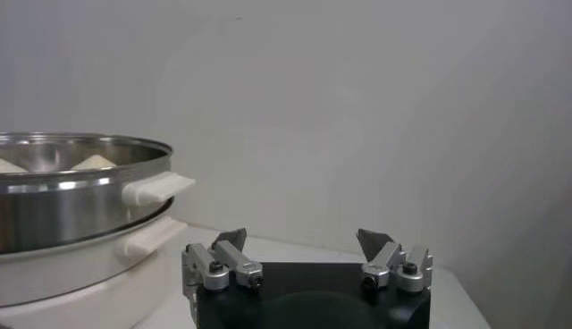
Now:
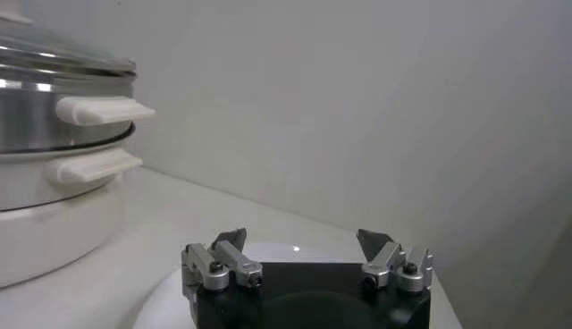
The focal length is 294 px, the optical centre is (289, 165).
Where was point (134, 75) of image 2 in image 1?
[171, 151]
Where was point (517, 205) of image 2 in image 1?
[530, 212]
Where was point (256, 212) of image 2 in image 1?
[284, 252]
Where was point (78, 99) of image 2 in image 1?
[137, 184]
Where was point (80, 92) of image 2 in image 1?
[137, 177]
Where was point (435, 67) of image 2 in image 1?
[429, 99]
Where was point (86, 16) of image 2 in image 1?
[111, 96]
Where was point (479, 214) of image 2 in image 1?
[495, 225]
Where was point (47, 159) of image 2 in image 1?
[115, 238]
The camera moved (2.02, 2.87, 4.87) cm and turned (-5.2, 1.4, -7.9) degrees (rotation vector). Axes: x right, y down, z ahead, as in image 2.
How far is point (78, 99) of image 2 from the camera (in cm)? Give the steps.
In image 1: (137, 184)
Lens distortion: small
Without the rotation = (137, 184) rotated by (5.2, -1.4, 7.9) degrees = (128, 136)
Shift in x = 128 − 78 = 50 px
Pixels from centre = 128 − 289 = -161 px
Depth = (focal length × move right − pixels from centre × move ahead) ÷ shift = (294 × 2.02 − (-161) × 4.87) ÷ 50 = (593.88 − (-784.07)) ÷ 50 = 1377.95 ÷ 50 = 27.6 cm
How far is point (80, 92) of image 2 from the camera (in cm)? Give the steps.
In image 1: (137, 177)
Lens distortion: small
Without the rotation = (137, 177) rotated by (5.2, -1.4, 7.9) degrees = (129, 128)
Shift in x = 129 − 80 = 49 px
Pixels from centre = 129 − 289 = -160 px
Depth = (focal length × move right − pixels from centre × move ahead) ÷ shift = (294 × 2.02 − (-160) × 4.87) ÷ 49 = (593.88 − (-779.2)) ÷ 49 = 1373.08 ÷ 49 = 28.0 cm
